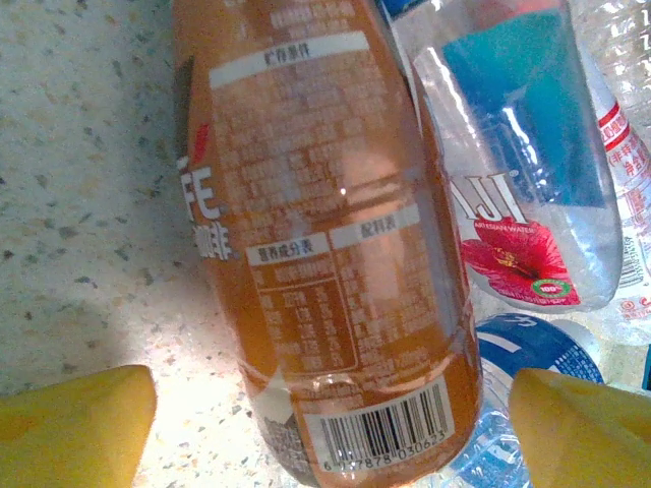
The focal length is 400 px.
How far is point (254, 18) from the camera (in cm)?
6.5
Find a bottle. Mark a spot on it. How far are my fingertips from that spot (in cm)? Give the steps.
Where the fingertips would meet: pixel (330, 388), depth ≈ 9.3 cm
Bottle: pixel (319, 207), depth ≈ 6.7 cm
Ahead = object depth - fingertip depth = 6.7 - 9.3 = -2.6 cm
Right of the fingertips ≈ -0.2 cm
Down from the fingertips ≈ -4.0 cm
Total distance = sqrt(ahead^2 + right^2 + down^2) = sqrt((-2.6)^2 + (-0.2)^2 + (-4.0)^2) = 4.8 cm
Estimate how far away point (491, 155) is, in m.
0.111
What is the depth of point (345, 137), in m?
0.066
